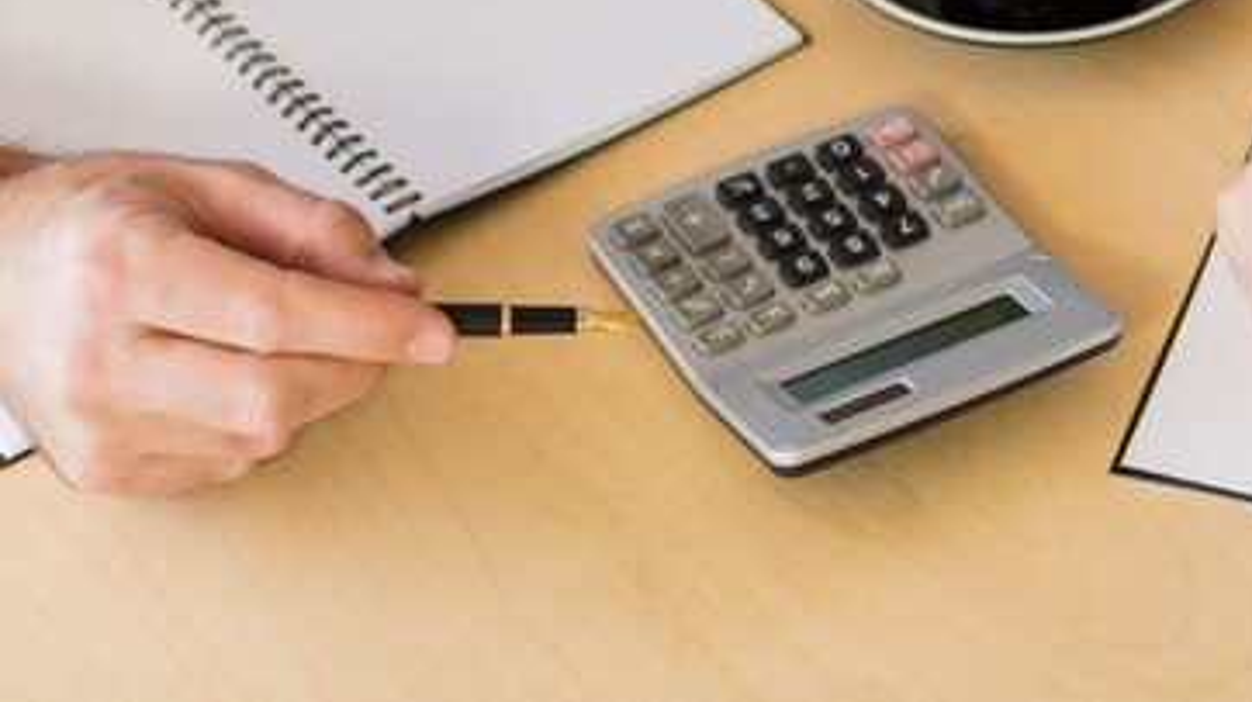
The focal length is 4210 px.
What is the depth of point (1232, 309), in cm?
127.0
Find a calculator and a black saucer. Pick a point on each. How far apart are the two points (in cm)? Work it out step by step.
Calculator: pixel (845, 288), depth ≈ 125.5 cm
Black saucer: pixel (1077, 5), depth ≈ 135.6 cm
Gap in the image plane ≈ 10.9 cm
Depth gap = 135.6 - 125.5 = 10.1 cm
Distance = √(gap in the image plane² + depth gap²) = √(10.9² + 10.1²) = 14.9 cm
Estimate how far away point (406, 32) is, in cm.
135.0
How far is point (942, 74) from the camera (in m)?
1.347
